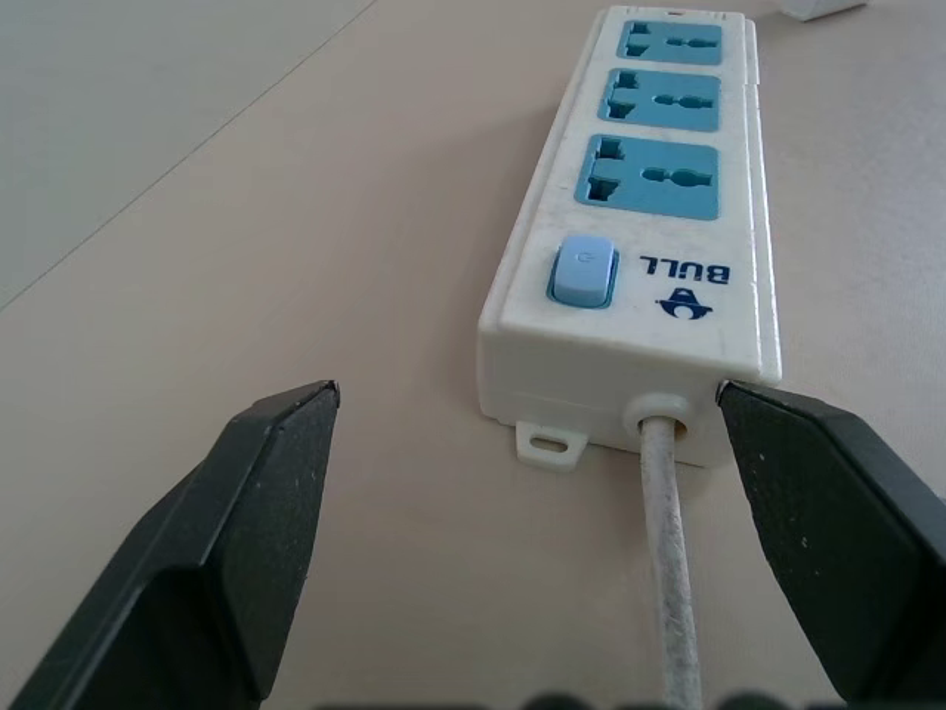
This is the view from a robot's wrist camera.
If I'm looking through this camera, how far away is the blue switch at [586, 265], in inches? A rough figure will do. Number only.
5
